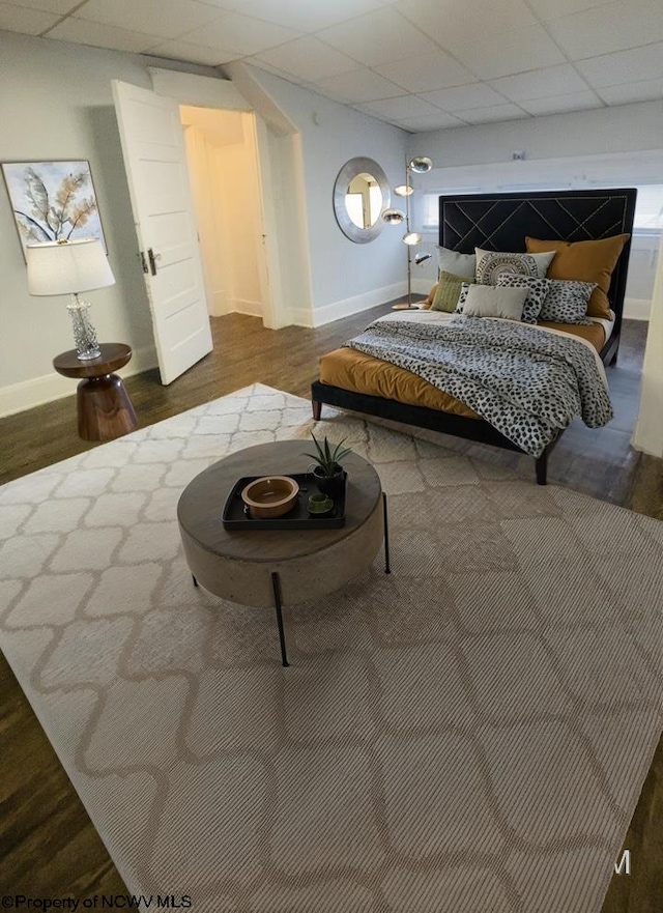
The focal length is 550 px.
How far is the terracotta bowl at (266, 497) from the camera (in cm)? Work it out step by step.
Edge pixels: (241, 494), (298, 494)
Actual span ≈ 20.5 cm
Apparent span = 298 − 241 = 57 px
Depth = focal length × actual span / apparent span = 550 × 20.5 / 57 = 197.8 cm
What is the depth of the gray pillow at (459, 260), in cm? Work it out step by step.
Edge pixels: (437, 259), (475, 267)
Actual span ≈ 31.2 cm
Apparent span = √((475 − 437)² + (267 − 259)²) = 39 px
Depth = focal length × actual span / apparent span = 550 × 31.2 / 39 = 440.0 cm
